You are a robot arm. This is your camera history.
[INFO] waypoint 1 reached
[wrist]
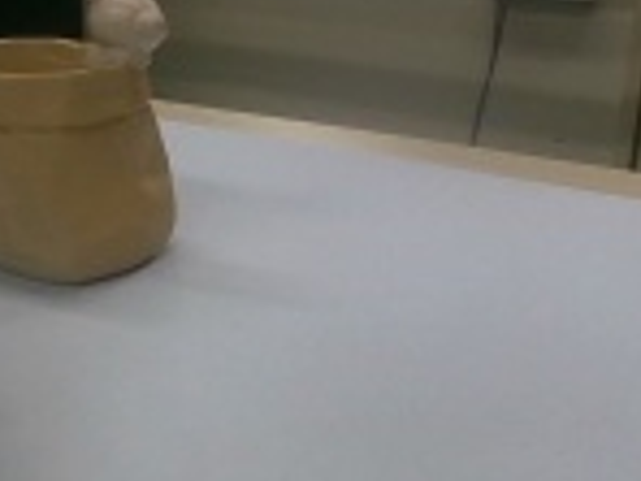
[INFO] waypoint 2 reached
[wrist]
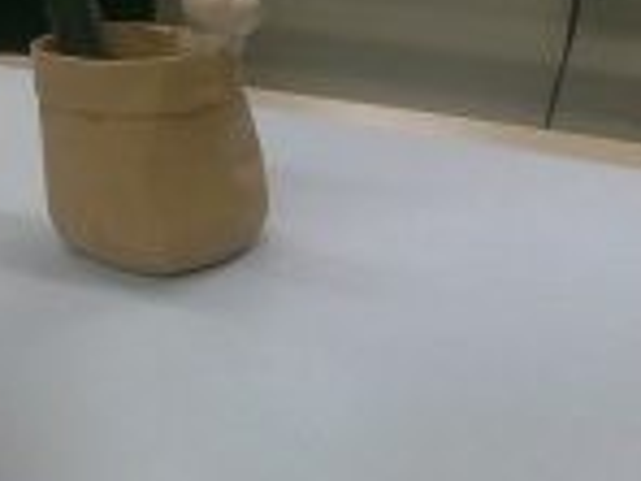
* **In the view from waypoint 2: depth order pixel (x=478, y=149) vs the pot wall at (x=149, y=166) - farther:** pixel (x=478, y=149)
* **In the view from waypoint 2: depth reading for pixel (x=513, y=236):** 37.0 cm
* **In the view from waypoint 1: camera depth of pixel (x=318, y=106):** 170.9 cm
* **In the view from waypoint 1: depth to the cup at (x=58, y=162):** 33.2 cm
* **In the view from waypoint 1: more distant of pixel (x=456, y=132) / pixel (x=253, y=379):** pixel (x=456, y=132)
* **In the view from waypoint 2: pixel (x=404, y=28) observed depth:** 162.4 cm
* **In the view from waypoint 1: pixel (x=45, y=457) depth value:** 25.4 cm
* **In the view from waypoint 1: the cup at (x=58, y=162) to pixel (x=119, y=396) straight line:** 9.4 cm
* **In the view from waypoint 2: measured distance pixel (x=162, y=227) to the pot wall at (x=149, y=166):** 2.2 cm
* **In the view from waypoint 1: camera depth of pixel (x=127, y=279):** 35.5 cm
